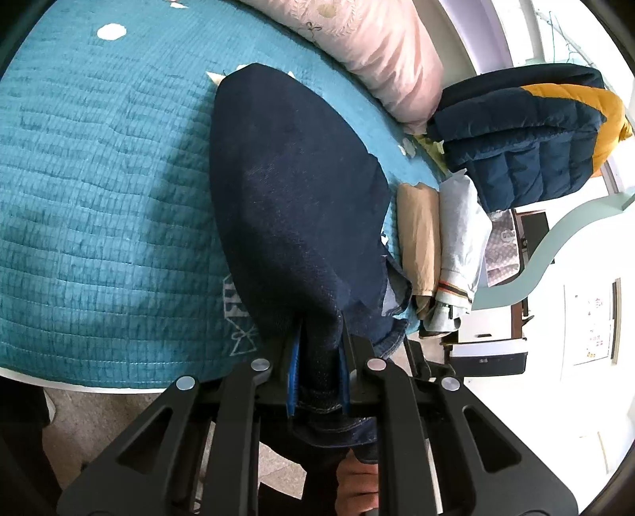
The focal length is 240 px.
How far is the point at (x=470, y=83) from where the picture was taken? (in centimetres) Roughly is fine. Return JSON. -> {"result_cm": 46}
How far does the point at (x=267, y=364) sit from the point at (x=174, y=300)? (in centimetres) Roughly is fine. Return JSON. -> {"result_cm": 13}
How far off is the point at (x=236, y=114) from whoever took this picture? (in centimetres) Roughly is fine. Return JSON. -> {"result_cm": 16}
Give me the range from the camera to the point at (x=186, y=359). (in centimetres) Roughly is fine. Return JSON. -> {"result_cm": 16}
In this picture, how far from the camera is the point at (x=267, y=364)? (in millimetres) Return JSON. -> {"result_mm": 76}
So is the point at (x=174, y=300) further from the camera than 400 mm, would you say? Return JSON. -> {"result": false}
